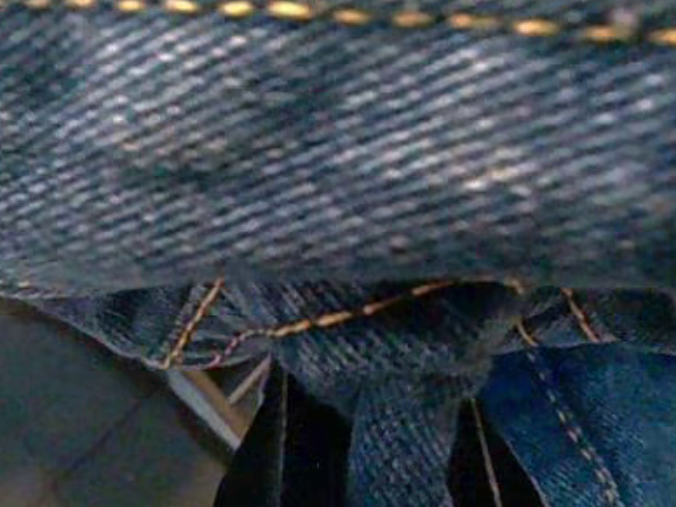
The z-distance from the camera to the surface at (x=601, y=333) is 9 centimetres.
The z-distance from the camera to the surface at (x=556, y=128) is 5 centimetres.
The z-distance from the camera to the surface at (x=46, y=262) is 6 centimetres.
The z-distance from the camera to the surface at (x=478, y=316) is 6 centimetres.
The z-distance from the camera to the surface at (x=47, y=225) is 6 centimetres.
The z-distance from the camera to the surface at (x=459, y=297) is 6 centimetres.
